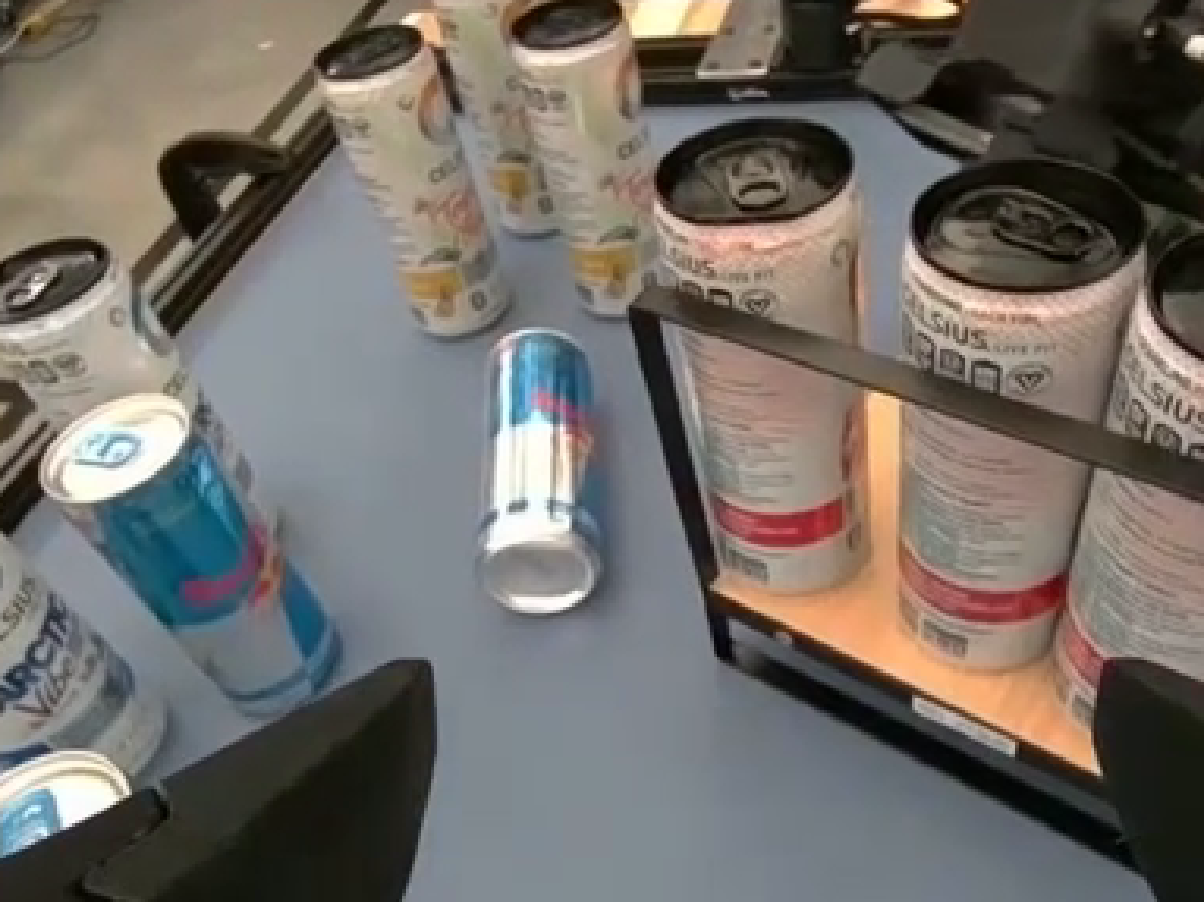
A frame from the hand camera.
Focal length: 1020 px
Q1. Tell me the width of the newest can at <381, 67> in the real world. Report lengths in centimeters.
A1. 5.0 cm

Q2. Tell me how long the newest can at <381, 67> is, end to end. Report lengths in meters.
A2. 0.153 m

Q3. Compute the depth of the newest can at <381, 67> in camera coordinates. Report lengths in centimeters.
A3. 46.3 cm

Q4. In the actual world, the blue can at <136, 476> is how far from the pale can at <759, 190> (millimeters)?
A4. 218 mm

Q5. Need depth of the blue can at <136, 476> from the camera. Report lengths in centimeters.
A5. 32.9 cm

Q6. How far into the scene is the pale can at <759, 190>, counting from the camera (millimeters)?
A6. 270 mm

